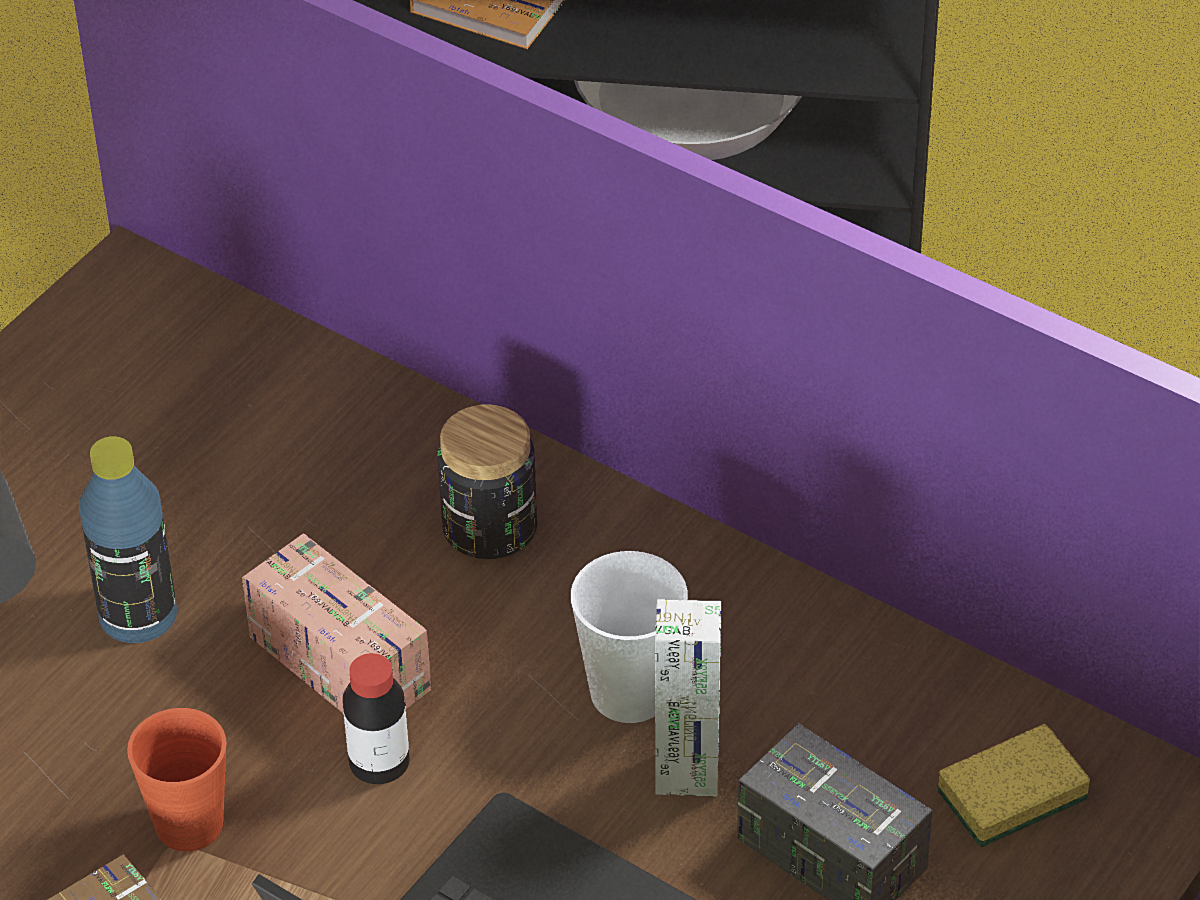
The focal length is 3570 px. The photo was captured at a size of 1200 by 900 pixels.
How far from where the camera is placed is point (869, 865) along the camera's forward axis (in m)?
2.415

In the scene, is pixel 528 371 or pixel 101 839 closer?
pixel 101 839

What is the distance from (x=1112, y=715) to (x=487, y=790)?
45.7cm

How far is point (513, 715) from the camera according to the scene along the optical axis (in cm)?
259.5

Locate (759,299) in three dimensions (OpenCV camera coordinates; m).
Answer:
(0.113, -0.106, 2.523)

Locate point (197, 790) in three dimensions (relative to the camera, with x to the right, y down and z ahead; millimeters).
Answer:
(-277, 234, 2455)

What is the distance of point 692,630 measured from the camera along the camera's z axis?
2424 mm

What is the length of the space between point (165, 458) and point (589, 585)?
40.6cm

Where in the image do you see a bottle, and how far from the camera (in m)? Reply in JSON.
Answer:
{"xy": [375, 721], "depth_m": 2.502}

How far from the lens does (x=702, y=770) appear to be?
99.22 inches

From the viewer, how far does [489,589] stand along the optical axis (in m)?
2.678

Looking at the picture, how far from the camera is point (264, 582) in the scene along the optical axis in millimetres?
2594

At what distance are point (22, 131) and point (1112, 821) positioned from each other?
2.080 metres

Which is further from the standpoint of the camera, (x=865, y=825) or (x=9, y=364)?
(x=9, y=364)

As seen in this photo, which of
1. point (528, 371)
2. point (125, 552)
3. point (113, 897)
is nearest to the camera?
point (113, 897)

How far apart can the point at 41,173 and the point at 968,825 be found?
1965mm

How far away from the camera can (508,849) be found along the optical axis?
2.498 meters

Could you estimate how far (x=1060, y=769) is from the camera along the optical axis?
252.4 cm
